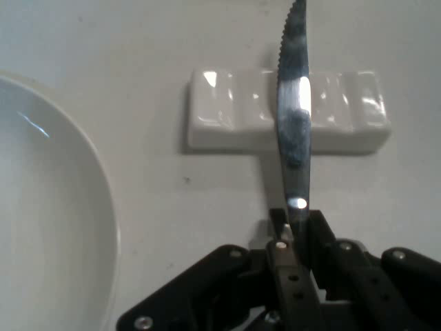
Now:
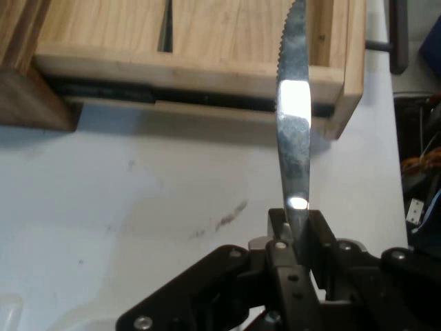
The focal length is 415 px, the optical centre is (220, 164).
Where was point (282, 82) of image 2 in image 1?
moved
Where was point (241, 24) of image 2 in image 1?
out of view
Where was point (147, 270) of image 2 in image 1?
[27, 26]
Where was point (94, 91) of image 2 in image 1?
out of view
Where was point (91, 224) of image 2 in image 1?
out of view
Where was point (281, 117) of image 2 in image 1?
moved
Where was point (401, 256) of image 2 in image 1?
on the gripper
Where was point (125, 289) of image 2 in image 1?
out of view
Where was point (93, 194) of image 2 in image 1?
out of view
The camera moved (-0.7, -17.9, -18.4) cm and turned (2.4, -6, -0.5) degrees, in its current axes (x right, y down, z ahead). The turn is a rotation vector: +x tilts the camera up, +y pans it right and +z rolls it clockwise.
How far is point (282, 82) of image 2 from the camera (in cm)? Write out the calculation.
In image 1: it moved, so can't triangulate
Estimated depth: about 17.9 cm
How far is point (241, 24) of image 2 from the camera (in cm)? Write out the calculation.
In image 1: out of view, so can't triangulate
Estimated depth: about 52.3 cm
